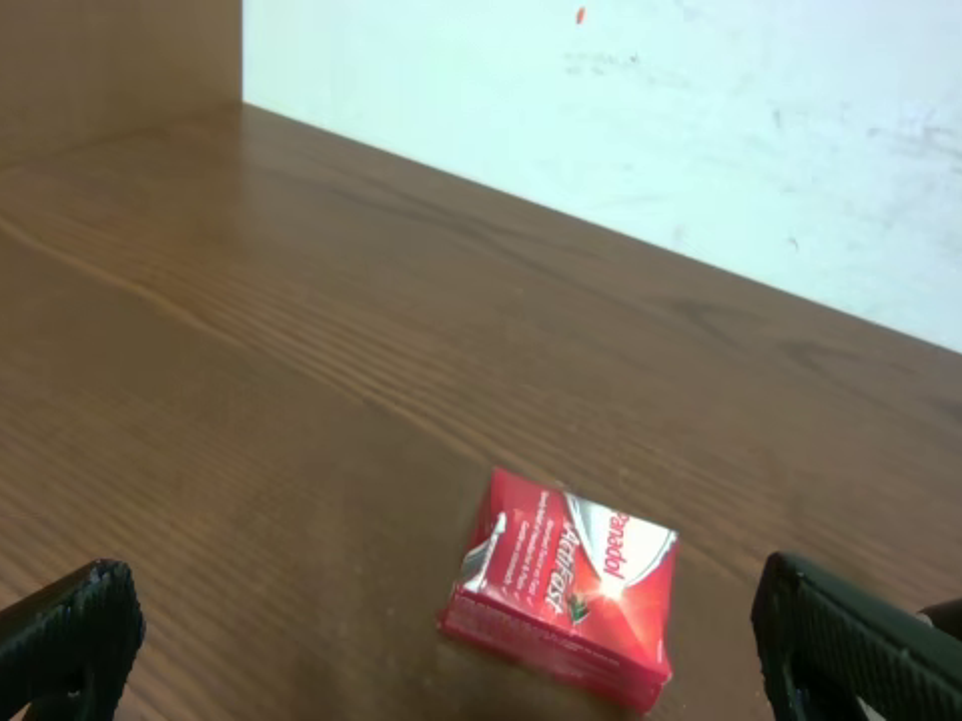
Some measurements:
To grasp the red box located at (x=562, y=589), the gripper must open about 0.079 m.
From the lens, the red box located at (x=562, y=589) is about 0.248 m away.
